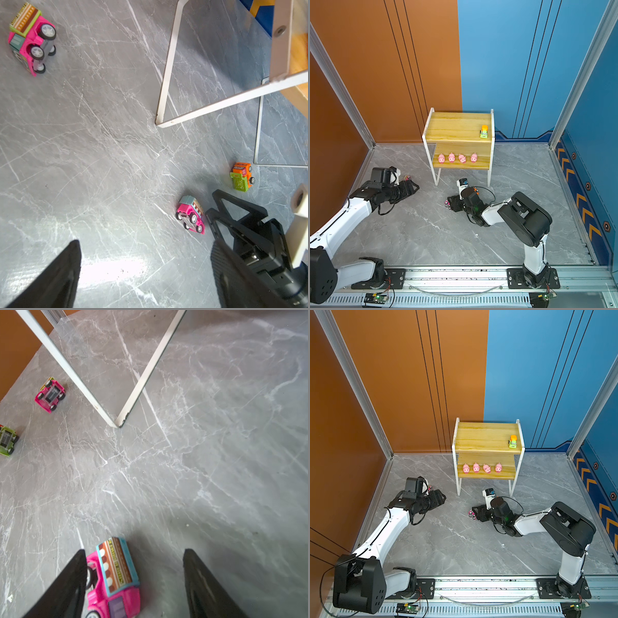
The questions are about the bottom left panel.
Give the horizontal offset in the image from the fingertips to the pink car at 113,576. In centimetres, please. 1.2 centimetres left.
